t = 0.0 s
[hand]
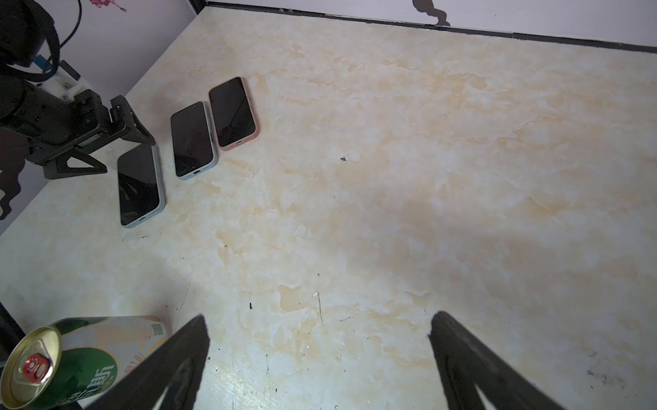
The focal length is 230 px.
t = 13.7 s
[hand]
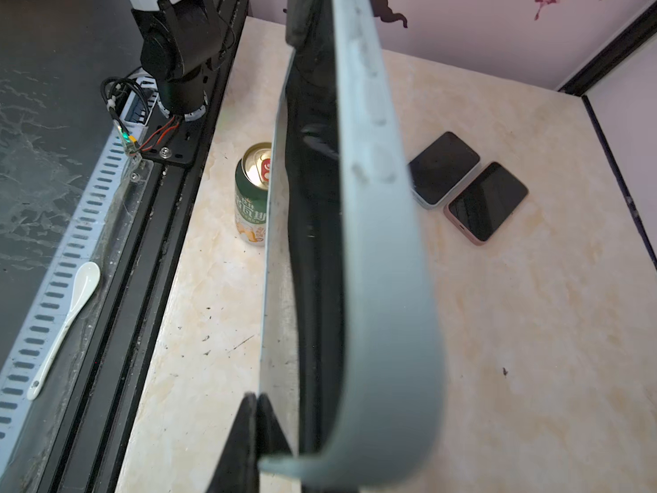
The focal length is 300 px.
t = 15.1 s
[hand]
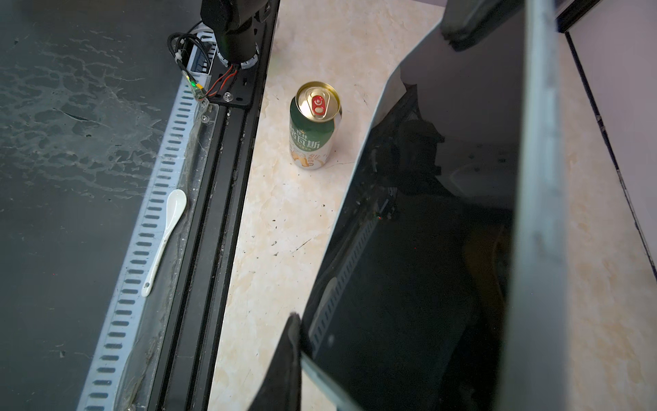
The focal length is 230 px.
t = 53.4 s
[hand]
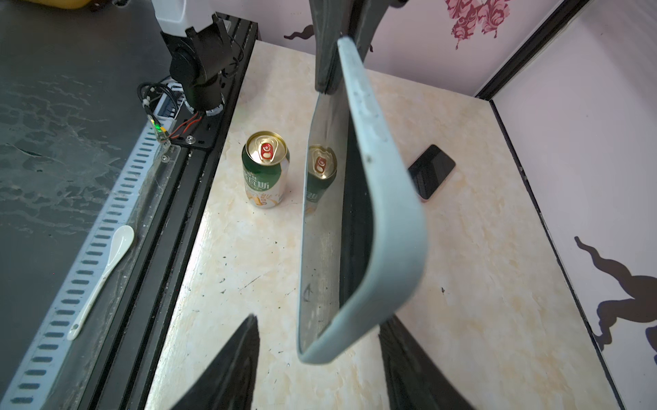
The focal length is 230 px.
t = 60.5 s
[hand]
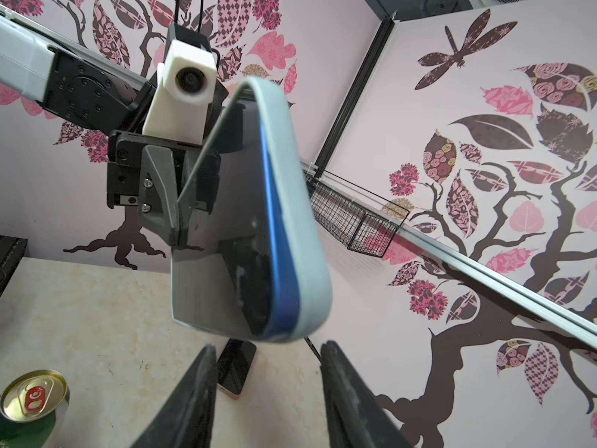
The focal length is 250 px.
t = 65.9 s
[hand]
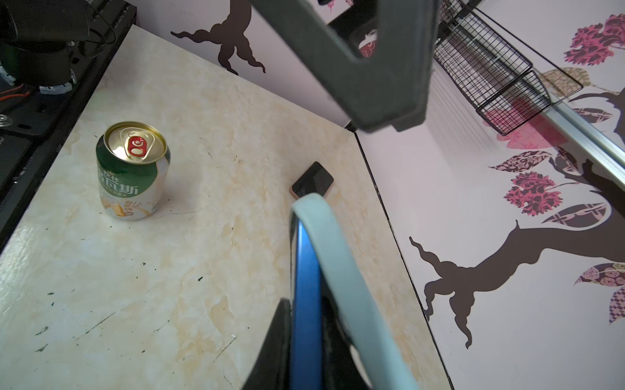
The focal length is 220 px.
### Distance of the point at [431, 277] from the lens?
58.2 cm

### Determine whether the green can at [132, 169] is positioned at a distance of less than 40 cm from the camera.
Yes

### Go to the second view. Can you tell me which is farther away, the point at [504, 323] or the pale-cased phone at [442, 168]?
The pale-cased phone at [442, 168]

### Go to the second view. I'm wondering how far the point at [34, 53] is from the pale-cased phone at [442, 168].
64.3 cm

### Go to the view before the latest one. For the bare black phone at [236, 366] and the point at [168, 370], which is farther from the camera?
The bare black phone at [236, 366]

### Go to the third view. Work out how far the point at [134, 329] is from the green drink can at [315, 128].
30.9 cm

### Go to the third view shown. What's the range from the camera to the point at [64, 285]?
27.6 cm

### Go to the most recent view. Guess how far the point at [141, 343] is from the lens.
24.0 cm

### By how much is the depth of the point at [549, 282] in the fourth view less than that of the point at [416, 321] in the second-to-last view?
18.8 cm

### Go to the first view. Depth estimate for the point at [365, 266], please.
28.0 cm

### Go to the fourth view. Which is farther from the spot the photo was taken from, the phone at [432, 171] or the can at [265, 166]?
The phone

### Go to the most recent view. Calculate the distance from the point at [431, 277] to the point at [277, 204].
45.7 cm

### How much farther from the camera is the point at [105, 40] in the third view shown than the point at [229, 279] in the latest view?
6.2 cm

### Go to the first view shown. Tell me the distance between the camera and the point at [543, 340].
22.1 cm

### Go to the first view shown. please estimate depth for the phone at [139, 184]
39.4 cm

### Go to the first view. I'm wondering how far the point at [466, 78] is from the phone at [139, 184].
56.1 cm

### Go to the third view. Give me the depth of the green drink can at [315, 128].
27.4 cm

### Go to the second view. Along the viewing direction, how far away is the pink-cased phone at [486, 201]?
49.9 cm

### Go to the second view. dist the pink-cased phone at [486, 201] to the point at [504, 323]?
17.0 cm

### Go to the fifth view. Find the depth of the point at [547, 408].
48.2 cm

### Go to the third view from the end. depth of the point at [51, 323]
26.5 cm

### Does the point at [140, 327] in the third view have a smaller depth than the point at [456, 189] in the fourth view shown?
Yes

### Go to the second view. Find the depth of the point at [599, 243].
54.3 cm

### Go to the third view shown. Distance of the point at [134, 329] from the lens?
27.2 cm

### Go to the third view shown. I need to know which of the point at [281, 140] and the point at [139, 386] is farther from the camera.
The point at [281, 140]

